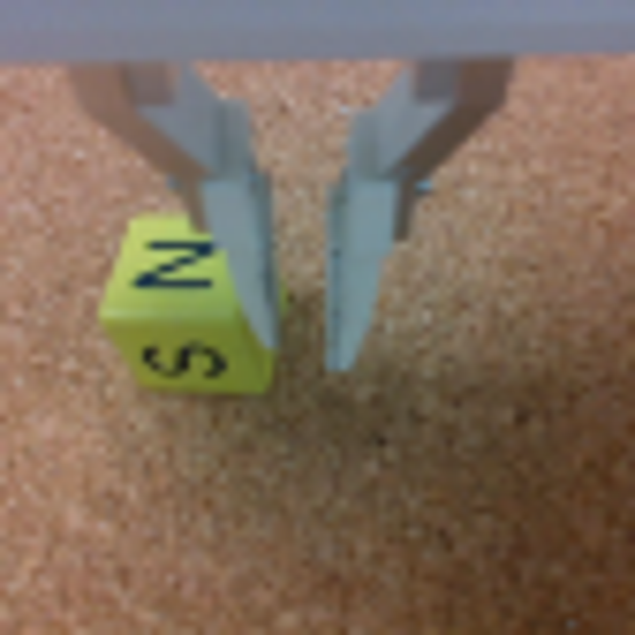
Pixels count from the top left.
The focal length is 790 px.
Point 427,238 has a depth from the camera of 235 millimeters.
The distance from the camera to point 56,600 comes out to 186 millimeters.
Checking point 215,480 against point 563,616, the farther from the camera turns out to be point 215,480.
Between point 366,480 and point 185,510, the distance is 45 millimeters.
Point 185,510 has a depth from the camera of 194 millimeters.
Looking through the camera, point 366,480 is about 193 millimeters away.
